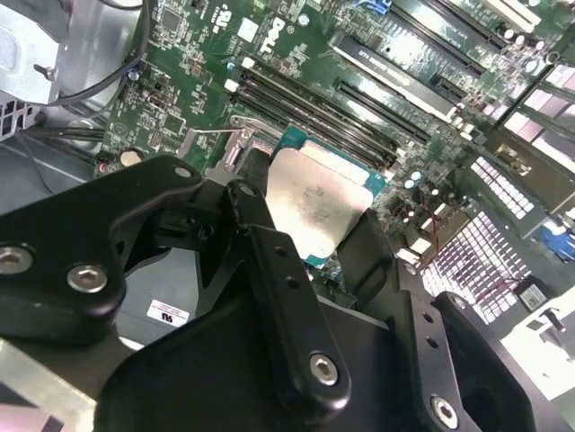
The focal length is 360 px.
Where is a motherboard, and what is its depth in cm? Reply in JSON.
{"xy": [396, 85], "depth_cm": 21.5}
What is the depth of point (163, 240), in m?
0.101
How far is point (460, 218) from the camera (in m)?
0.313
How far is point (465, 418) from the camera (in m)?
0.068
